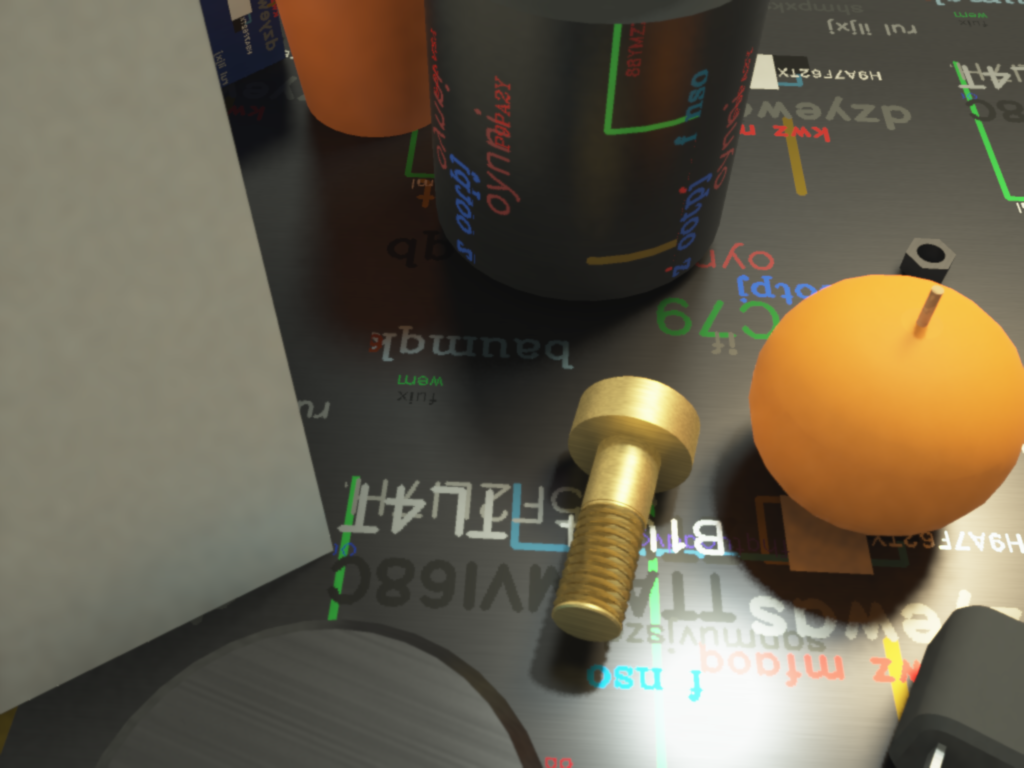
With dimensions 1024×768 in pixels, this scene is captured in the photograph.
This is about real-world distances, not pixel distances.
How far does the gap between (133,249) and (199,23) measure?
38 mm

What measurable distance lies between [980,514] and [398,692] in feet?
0.508

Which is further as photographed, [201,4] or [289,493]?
[201,4]

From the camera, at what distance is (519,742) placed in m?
0.186

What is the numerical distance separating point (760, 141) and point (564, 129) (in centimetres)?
12.6

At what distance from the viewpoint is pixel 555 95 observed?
0.792 ft

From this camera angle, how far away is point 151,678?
0.748ft

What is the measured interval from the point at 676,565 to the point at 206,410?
4.63 inches

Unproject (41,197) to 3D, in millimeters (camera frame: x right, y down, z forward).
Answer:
(-66, -26, 144)

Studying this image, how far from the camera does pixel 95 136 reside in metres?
0.142

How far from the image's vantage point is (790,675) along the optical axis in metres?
0.230

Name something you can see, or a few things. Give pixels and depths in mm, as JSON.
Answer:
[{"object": "nut", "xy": [930, 254], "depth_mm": 312}]

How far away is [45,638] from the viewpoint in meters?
0.213

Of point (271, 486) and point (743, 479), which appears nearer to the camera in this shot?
point (271, 486)

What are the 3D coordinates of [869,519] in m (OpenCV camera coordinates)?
(0.079, 0.030, 0.227)

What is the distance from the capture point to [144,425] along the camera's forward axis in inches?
7.31

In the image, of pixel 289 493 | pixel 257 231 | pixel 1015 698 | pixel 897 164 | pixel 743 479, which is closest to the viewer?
pixel 1015 698

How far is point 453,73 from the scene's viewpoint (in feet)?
0.842
